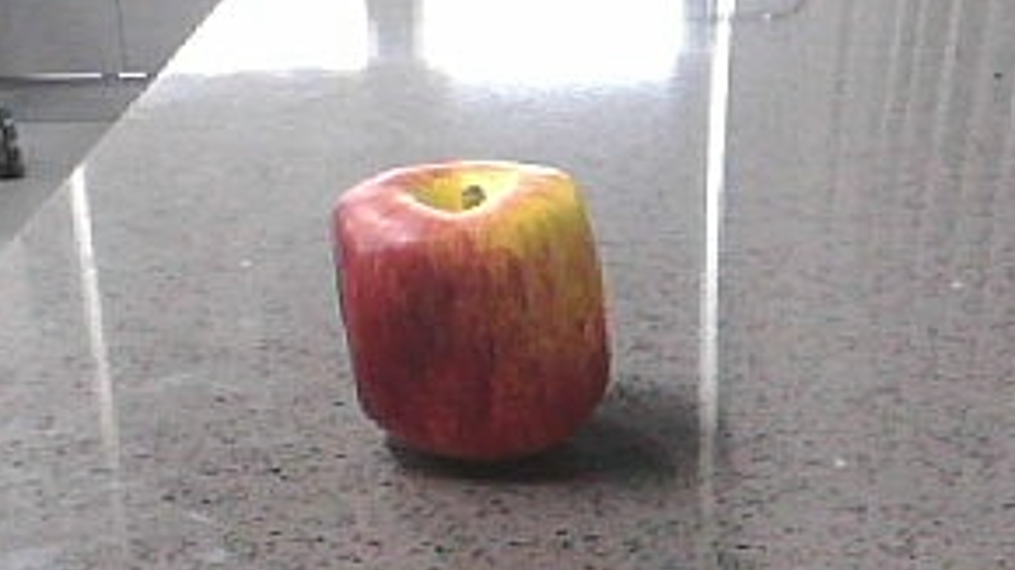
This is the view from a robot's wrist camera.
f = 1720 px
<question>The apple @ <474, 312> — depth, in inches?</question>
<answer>15.3</answer>
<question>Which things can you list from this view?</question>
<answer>An apple, a speckled grey countertop, a partly visible dark object</answer>
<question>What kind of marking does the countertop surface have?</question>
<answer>Small dark and light speckles</answer>
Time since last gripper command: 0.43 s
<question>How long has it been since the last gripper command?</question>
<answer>It has been 0.43 seconds since the last gripper command.</answer>
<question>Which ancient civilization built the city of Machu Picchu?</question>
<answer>Machu Picchu was built by the Inca.</answer>
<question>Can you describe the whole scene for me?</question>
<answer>A red and yellow apple with a rather boxy shape sits on a shiny, speckled grey surface. Bright light reflects off the far end of the surface, and pale streaks of reflection run along it. Part of a grey background shows at the upper left, with a dark object at the left edge.</answer>
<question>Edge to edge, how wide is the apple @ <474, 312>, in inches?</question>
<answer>2.4</answer>
